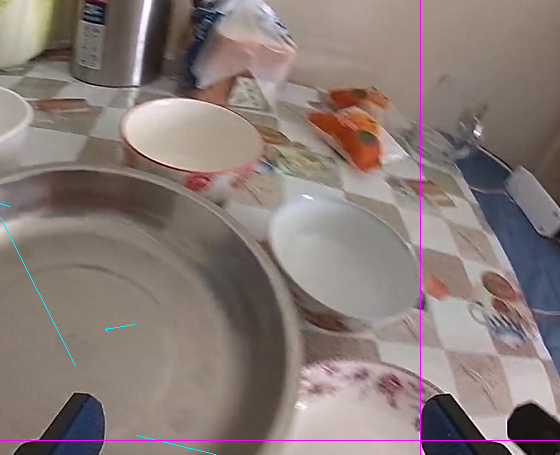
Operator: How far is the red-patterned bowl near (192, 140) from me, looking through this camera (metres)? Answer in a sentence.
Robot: It's about 0.367 m away.
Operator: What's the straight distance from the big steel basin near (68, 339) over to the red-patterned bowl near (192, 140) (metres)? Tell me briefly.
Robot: approx 0.220 m
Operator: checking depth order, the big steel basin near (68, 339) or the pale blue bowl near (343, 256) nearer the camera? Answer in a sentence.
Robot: That would be the big steel basin.
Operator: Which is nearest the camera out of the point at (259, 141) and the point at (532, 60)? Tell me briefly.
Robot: Going with the point at (259, 141).
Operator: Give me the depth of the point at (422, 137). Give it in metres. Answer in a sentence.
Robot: It's about 0.591 m away.
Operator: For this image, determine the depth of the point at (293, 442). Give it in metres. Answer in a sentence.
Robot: Its depth is about 0.218 m.
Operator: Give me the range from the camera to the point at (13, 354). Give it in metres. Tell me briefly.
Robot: 0.180 m or so.
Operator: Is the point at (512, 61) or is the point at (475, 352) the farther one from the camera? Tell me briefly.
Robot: The point at (512, 61), by depth.
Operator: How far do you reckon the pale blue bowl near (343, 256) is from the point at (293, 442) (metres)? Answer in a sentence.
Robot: It's about 0.149 m.
